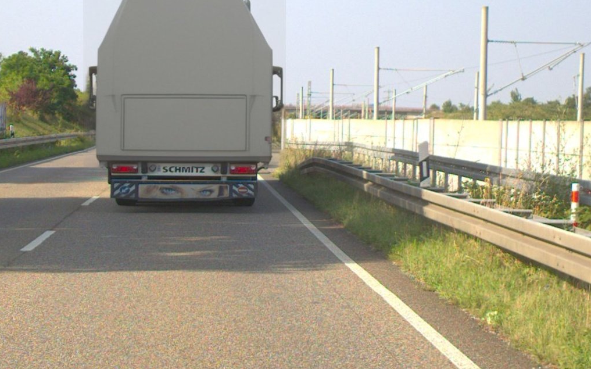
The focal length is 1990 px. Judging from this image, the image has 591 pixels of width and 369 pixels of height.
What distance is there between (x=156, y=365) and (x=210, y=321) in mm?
2737

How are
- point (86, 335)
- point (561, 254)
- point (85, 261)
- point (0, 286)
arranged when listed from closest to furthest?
1. point (86, 335)
2. point (561, 254)
3. point (0, 286)
4. point (85, 261)

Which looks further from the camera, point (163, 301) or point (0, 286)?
point (0, 286)

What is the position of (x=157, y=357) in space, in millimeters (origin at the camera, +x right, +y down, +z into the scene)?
(-862, 1079, 12475)

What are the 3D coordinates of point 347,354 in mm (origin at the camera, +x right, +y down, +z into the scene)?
(334, 1085, 12855)

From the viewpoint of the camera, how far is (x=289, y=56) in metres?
30.8

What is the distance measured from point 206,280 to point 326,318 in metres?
3.76

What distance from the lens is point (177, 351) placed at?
12.9m

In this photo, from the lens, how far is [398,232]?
24257mm

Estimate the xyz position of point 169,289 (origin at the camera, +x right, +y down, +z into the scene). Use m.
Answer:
(-1.11, 0.92, 17.57)

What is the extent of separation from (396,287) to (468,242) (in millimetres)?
3975

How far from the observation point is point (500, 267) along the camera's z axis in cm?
1780

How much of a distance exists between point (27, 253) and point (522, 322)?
8.95 meters

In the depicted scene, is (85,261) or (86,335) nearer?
(86,335)

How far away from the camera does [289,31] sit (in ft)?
101

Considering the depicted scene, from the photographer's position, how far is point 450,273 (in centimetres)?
1836

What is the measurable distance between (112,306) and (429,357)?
3852 millimetres

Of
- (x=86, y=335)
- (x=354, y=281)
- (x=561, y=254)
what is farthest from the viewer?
(x=354, y=281)

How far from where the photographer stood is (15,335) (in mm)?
13681

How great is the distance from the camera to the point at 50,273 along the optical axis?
18.9 m

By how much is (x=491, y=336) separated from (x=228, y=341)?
6.18ft

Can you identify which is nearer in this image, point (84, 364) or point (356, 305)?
point (84, 364)

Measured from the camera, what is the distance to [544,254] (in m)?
15.5
